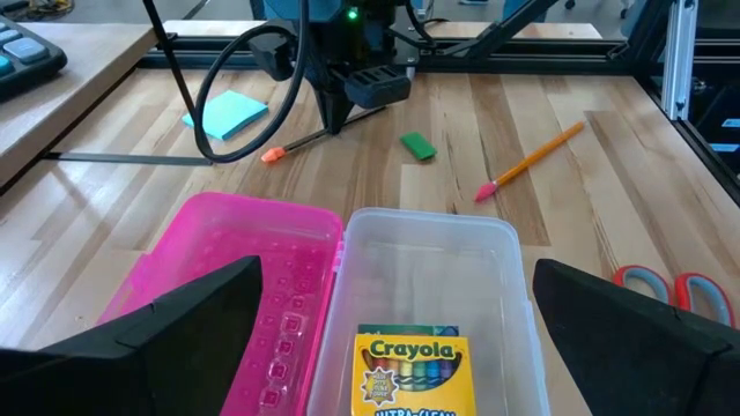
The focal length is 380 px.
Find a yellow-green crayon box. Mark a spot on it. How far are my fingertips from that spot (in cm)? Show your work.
Where the fingertips would meet: at (407, 276), depth ≈ 11.0 cm
Yellow-green crayon box: at (412, 373), depth ≈ 21.5 cm
Forward = object depth - fingertip depth = 21.5 - 11.0 = 10.5 cm
Right of the fingertips ≈ 1.3 cm
Down from the fingertips ≈ 7.5 cm
Total distance = sqrt(forward^2 + right^2 + down^2) = sqrt(10.5^2 + 1.3^2 + 7.5^2) = 13.0 cm
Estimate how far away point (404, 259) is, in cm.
30.9
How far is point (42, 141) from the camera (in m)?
0.213
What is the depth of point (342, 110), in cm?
41.0
